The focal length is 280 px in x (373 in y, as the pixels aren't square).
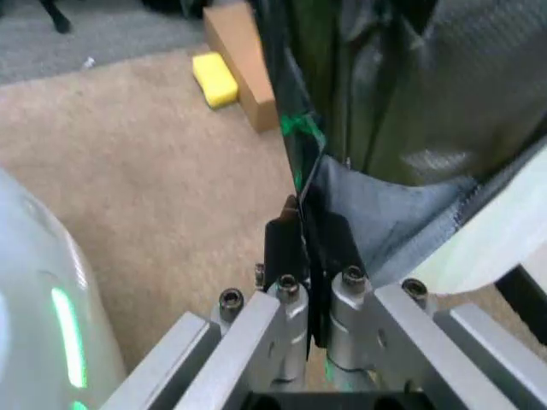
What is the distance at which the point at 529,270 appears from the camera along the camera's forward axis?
1.440 feet
